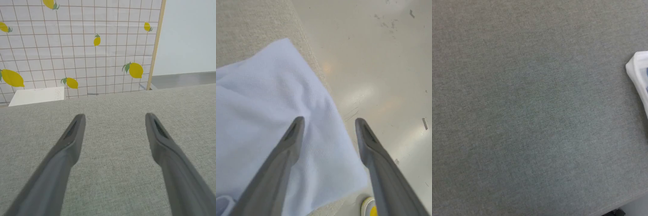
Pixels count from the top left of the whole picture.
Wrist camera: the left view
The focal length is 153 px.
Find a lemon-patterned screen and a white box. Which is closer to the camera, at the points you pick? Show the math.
Lemon-patterned screen: pixel (19, 46), depth ~ 62.1 cm
White box: pixel (38, 95), depth ~ 69.5 cm
Depths: 62.1 < 69.5
Closer: lemon-patterned screen
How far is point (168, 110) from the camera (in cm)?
24.5
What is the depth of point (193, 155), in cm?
16.7
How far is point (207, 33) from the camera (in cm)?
100.0
